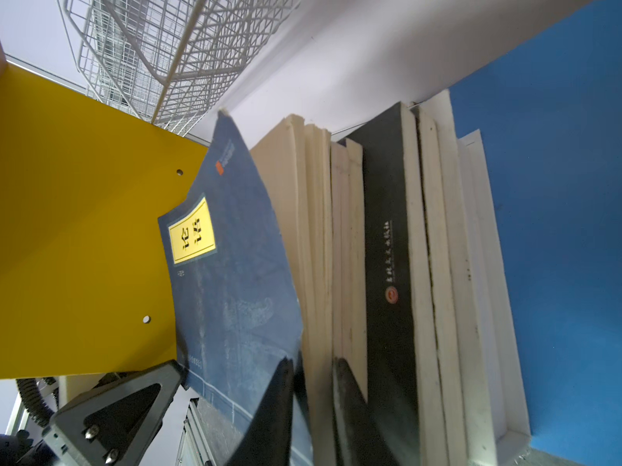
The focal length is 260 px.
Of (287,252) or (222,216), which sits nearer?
(287,252)

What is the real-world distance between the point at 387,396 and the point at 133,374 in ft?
0.681

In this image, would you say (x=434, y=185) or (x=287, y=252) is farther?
(x=434, y=185)

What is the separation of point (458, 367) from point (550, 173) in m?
0.104

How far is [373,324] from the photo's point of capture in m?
0.112

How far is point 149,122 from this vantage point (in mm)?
244

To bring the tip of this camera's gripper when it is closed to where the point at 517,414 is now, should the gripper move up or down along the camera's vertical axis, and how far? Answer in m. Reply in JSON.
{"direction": "down", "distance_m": 0.030}

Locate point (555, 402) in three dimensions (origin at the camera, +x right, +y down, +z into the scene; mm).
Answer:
(106, 69, 116)

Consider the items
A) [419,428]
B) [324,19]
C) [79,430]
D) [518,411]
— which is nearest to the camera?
[419,428]

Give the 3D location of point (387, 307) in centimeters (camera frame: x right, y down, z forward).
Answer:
(3.1, 2.8, 10.8)

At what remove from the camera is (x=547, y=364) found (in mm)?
120

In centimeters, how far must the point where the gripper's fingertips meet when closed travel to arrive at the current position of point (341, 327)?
2.0

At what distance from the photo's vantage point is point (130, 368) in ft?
0.682

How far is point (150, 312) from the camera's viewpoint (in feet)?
0.728

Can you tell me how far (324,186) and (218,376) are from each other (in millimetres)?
122

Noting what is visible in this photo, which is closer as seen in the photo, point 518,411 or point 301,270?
point 301,270

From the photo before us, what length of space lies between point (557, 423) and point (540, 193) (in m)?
0.098

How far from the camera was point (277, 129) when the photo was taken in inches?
4.36

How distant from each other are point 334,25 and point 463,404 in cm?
37.5

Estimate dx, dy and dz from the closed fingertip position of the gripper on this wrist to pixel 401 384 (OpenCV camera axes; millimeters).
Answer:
(35, 5, 3)

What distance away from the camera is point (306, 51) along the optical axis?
1.208 feet

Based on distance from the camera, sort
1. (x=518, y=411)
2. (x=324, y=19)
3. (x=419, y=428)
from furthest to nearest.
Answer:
(x=324, y=19)
(x=518, y=411)
(x=419, y=428)

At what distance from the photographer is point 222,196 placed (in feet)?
0.409

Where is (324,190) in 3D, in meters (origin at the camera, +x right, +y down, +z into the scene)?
(0.006, -0.017, 0.109)

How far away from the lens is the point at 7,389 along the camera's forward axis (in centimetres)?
60.1

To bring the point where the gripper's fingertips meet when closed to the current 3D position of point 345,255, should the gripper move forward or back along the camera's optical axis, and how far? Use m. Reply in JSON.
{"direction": "forward", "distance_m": 0.018}
